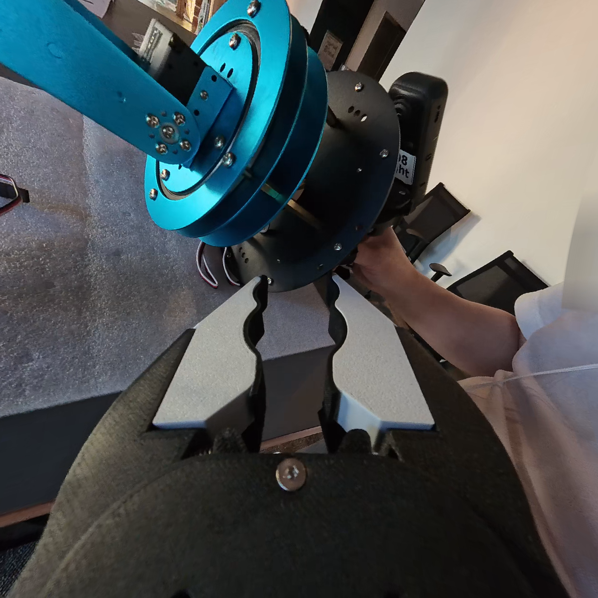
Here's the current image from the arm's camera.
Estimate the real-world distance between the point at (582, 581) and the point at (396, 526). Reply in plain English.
A string stretched from the point at (582, 581) to the point at (396, 526) would measure 19.6 cm.
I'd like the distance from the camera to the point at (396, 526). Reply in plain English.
Looking through the camera, the point at (396, 526) is about 4.3 cm away.
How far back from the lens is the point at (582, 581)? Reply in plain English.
The point at (582, 581) appears at a camera distance of 13.4 cm.
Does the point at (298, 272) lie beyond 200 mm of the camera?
no
